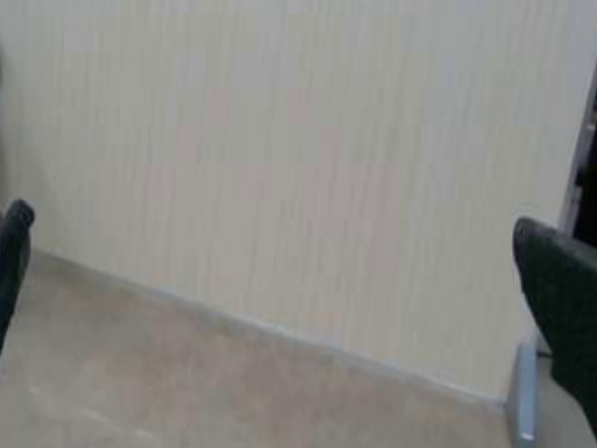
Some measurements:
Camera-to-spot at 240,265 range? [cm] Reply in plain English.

The distance between the lens and the spot at 240,265 is 121.4 cm.

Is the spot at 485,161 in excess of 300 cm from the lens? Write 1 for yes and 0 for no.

0

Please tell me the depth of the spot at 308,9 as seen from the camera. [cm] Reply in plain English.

The z-distance from the camera to the spot at 308,9 is 111.7 cm.

